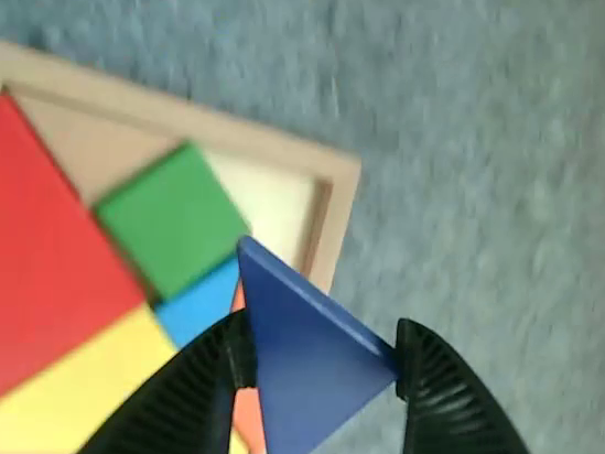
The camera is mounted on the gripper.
Between the spot at pixel (461,303) and the red triangle @ (41,259), the more distant from the lens is the spot at pixel (461,303).
Seen from the camera, the yellow triangle @ (92,391) lies at a depth of 0.152 m.
The distance from the camera to the spot at pixel (31,446) is 0.147 m.
Looking through the camera, the green square @ (170,218) is about 0.156 m away.
The depth of the spot at pixel (353,272) is 0.194 m.
The direct distance between the red triangle @ (41,259) and the yellow triangle @ (92,391) works out to 0.043 m.
Out of the spot at pixel (331,445) and the spot at pixel (583,452), the one further from the camera is the spot at pixel (583,452).
Between the spot at pixel (353,272) and the green square @ (170,218), the distance is 0.075 m.
